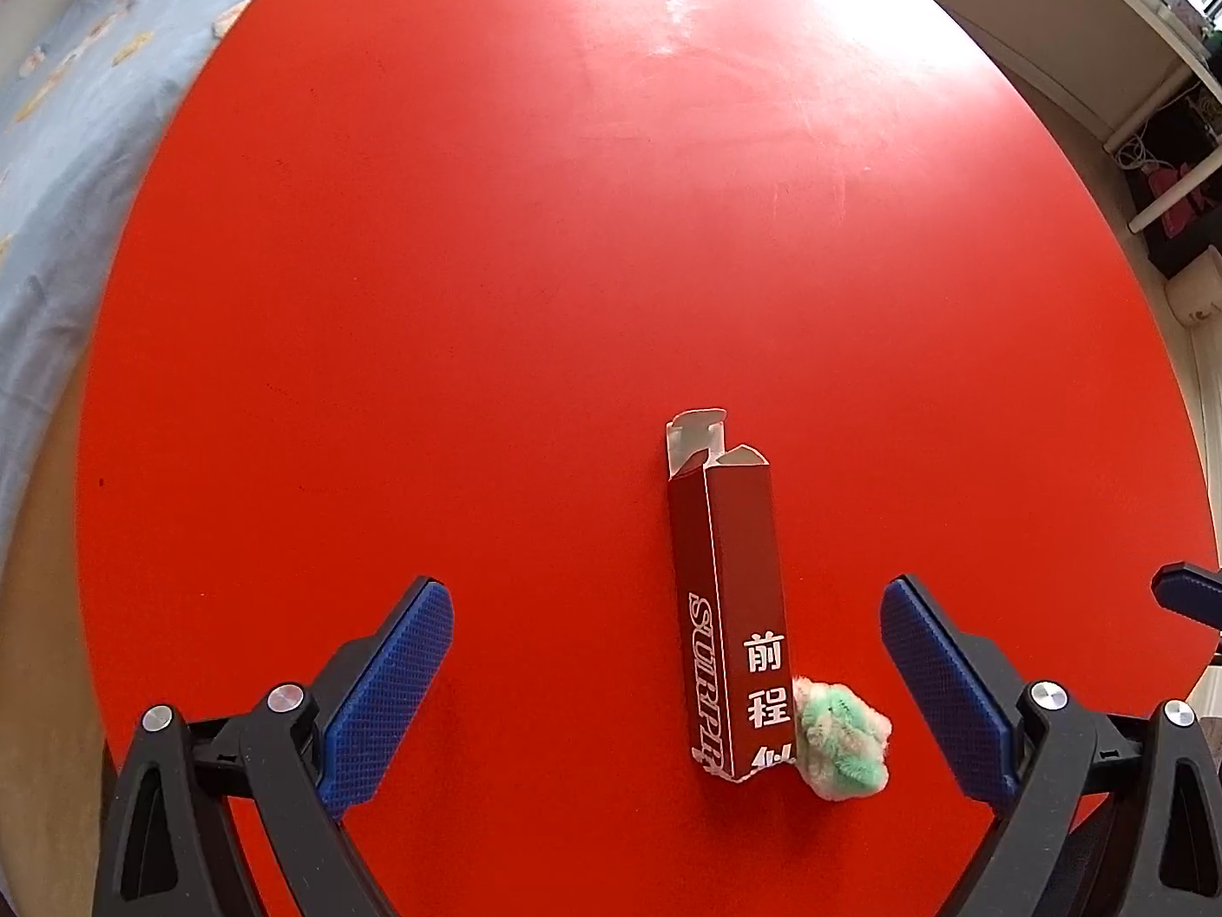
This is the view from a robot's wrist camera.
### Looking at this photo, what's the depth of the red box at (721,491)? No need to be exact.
Approx. 5 inches

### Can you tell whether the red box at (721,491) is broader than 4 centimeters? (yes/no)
No

